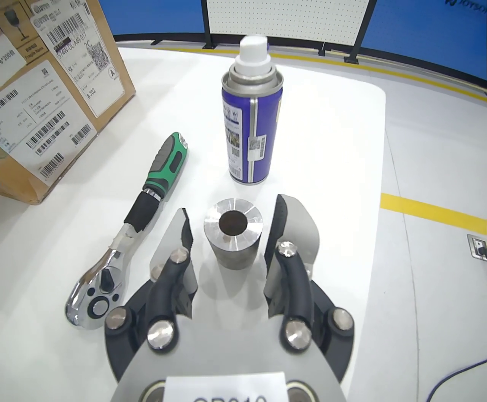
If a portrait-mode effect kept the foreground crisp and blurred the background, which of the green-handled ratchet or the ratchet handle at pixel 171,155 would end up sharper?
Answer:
the green-handled ratchet
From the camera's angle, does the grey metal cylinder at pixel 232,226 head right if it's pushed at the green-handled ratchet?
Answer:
no
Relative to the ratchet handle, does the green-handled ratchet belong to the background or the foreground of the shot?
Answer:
the foreground
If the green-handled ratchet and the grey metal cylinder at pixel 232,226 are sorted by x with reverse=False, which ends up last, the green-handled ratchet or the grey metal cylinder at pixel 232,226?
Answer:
the grey metal cylinder
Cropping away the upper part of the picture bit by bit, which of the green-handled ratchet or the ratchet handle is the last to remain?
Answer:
the green-handled ratchet
